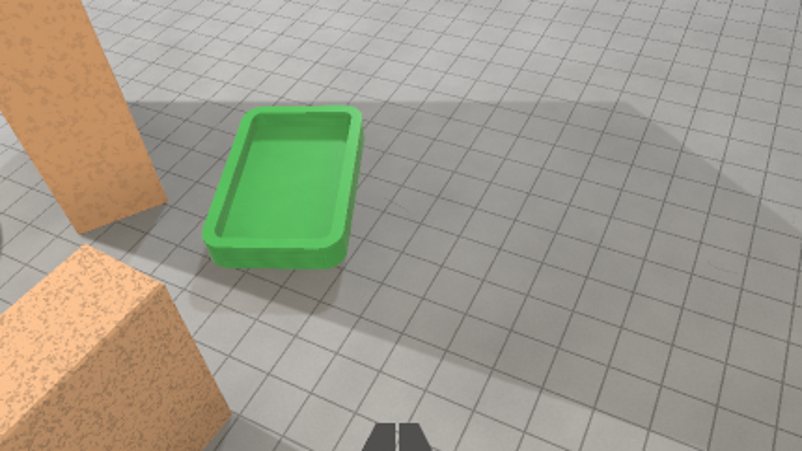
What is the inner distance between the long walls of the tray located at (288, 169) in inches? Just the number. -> 1.9
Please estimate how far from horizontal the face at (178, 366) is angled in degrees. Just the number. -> 90
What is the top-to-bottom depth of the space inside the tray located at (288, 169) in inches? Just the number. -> 0.3
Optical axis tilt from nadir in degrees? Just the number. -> 44
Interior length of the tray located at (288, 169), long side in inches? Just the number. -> 3.3
